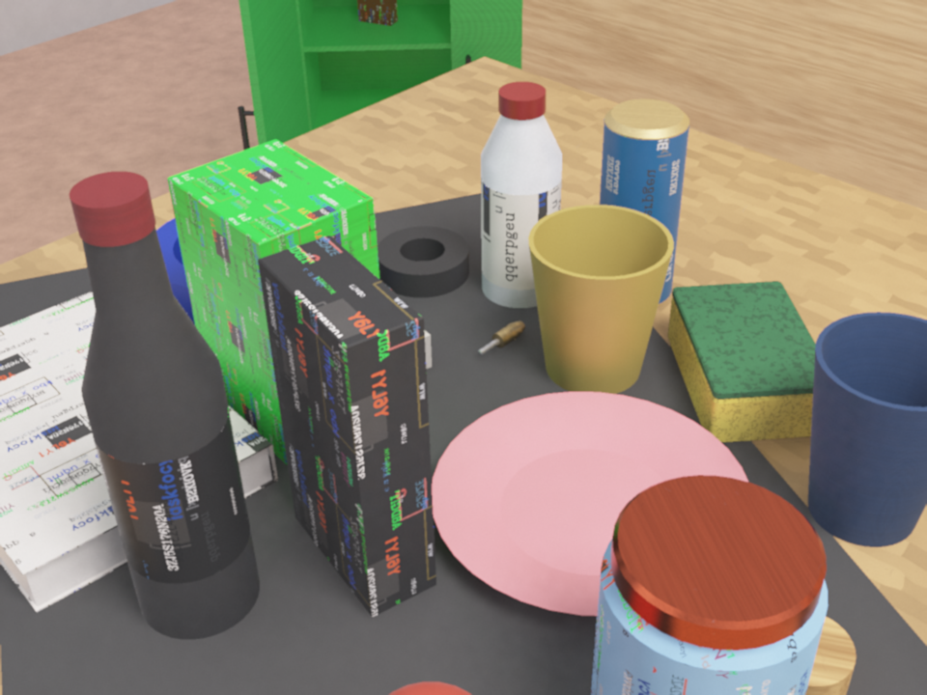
Input: How far are the plug at (504, 336) and the bottle at (517, 192) from each other? Give it in cm. Return JSON.
Output: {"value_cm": 9.3}
Input: How far does the box at (353, 418) lie from the point of view of this shot? Give it in cm. Return JSON.
Output: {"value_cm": 49.0}
Input: Need depth of the point at (194, 543) from the camera. Give it in cm. Return JSON.
Output: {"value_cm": 52.2}
Input: So how far away from us is the bottle at (517, 192) in this picture? Give it in cm. Return JSON.
Output: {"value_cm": 73.0}
Input: How far away from the viewer does the plug at (504, 336) sit? Give it in cm. Return JSON.
Output: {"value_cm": 74.1}
